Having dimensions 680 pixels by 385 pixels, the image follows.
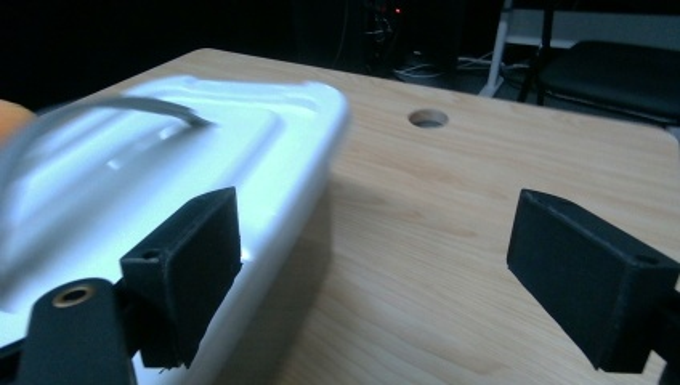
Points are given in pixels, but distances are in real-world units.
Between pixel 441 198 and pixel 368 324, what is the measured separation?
0.146 meters

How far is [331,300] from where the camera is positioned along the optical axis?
25.6cm

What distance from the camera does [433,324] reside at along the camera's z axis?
23.6cm

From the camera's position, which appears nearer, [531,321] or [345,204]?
[531,321]

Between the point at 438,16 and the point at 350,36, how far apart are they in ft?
1.512

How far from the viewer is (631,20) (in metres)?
1.555

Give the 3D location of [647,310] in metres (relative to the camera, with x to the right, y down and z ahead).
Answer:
(0.057, 0.022, 0.064)

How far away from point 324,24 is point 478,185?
153.4 centimetres

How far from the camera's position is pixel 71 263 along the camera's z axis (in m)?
0.154

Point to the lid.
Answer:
[161,175]

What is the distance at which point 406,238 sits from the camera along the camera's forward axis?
29.6cm

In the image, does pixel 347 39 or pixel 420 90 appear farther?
pixel 347 39

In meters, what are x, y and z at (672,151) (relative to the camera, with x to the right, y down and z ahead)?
(0.337, -0.041, 0.351)

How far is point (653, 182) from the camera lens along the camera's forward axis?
321 mm

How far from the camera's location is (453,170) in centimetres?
35.8

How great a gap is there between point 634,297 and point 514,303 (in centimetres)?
20.0

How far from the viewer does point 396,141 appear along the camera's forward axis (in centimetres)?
40.8

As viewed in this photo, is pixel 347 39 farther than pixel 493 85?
No
